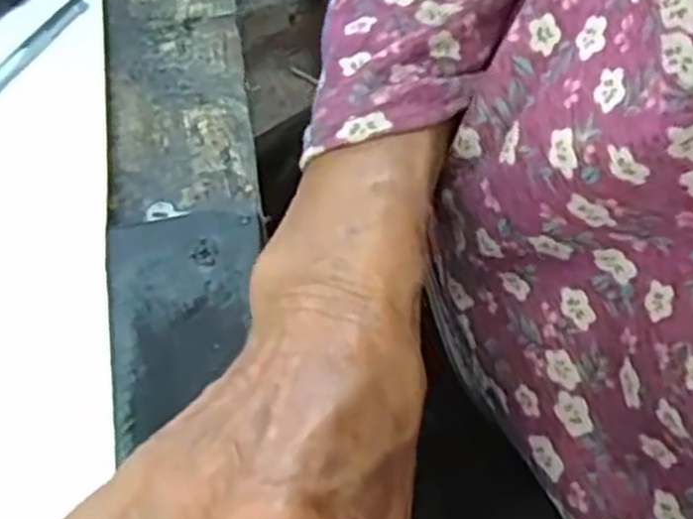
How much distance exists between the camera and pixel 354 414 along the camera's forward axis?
18.6 centimetres

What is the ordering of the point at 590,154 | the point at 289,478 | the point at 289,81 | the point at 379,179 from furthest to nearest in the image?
the point at 289,81 → the point at 379,179 → the point at 590,154 → the point at 289,478

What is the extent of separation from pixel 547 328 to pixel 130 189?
0.152 m

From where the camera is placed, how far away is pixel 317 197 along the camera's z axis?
0.231 metres

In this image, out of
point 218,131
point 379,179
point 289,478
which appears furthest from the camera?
point 218,131

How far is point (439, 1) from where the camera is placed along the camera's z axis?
0.250 meters

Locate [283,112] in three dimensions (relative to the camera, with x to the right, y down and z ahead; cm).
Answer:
(-9.4, -21.7, 114.9)

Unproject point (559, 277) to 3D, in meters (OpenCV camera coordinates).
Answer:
(0.066, 0.005, 0.252)

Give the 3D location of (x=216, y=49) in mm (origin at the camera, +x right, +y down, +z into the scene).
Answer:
(-52, -85, 311)

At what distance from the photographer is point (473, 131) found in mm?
244

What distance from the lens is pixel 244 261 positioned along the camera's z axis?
0.260m

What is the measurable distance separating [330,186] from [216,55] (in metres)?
0.110

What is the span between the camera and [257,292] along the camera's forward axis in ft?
0.727

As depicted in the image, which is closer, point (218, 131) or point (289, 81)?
point (218, 131)

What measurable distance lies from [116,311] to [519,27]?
151 millimetres

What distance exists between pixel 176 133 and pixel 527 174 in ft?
0.444

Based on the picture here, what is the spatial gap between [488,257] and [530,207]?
3.0cm

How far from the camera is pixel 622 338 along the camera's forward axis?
9.40 inches

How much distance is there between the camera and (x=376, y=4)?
0.257 meters

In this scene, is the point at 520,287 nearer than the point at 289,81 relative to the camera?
Yes

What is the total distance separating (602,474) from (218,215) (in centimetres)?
14.8

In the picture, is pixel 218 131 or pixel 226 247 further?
pixel 218 131

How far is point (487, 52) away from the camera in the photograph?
0.833 ft
